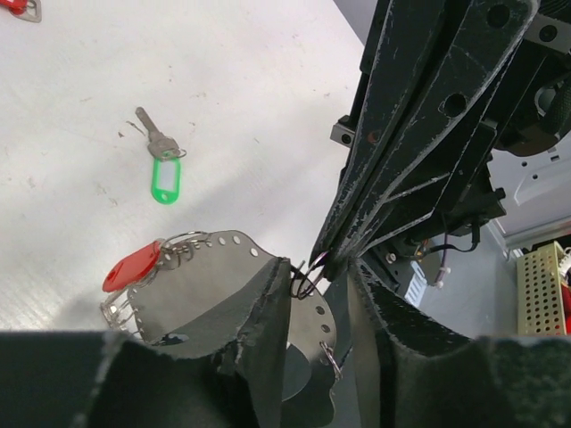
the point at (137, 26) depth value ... 0.38 metres
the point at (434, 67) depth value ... 0.15 metres
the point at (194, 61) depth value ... 0.41 metres
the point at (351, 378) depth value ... 0.38 metres
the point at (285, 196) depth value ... 0.42 metres
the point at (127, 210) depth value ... 0.31 metres
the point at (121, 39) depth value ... 0.36 metres
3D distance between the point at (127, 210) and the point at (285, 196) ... 0.16 metres
